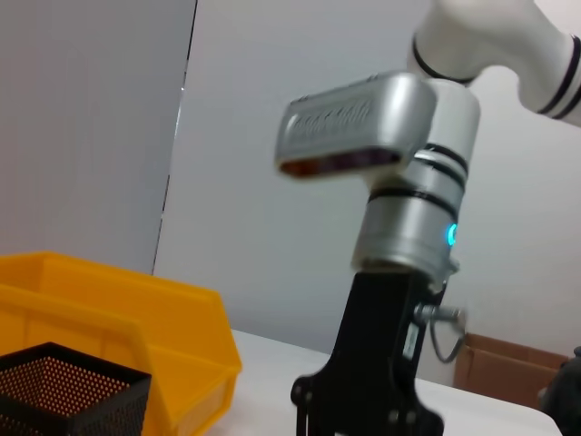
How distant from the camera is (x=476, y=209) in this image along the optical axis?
2.891 meters

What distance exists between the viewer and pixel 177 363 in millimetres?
495

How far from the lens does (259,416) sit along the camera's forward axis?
0.544 m

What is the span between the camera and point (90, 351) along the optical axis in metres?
0.379

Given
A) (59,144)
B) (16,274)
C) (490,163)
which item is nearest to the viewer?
(16,274)

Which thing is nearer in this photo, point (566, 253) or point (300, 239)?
point (300, 239)

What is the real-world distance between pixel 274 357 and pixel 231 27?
0.507 m

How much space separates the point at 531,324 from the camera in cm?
293.3

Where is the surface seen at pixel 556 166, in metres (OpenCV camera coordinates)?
(1.383, -0.275, 2.845)

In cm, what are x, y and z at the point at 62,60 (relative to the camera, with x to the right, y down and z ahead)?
(-23.9, -17.2, 60.0)

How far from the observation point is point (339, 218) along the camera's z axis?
0.878 m

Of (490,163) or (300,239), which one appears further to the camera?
(490,163)

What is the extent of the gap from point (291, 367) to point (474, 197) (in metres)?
2.405

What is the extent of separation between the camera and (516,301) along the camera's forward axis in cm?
292.9

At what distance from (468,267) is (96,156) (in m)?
2.562

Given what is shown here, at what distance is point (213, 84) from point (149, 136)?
145 mm

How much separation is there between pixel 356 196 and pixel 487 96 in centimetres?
224.2

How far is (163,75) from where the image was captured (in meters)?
0.813

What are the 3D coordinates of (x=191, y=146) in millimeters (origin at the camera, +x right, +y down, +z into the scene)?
(-149, -118, 881)

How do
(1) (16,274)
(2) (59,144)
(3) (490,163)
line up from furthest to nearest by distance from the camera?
(3) (490,163) → (2) (59,144) → (1) (16,274)

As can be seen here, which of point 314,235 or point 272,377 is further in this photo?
point 314,235

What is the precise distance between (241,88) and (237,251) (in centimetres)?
25.8

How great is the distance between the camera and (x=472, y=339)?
3.013m
